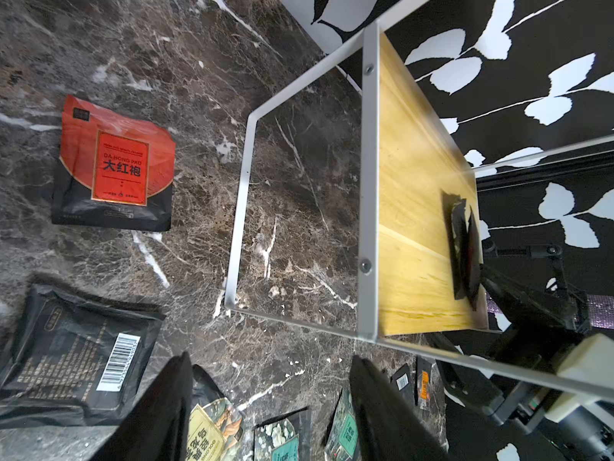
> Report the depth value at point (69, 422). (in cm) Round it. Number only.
16
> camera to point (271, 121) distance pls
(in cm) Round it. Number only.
32
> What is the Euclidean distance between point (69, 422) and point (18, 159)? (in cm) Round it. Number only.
16
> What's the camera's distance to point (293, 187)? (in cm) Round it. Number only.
34
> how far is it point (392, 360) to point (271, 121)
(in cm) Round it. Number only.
45
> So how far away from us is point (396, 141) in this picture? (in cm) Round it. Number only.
19
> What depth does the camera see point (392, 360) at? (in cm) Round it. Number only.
51
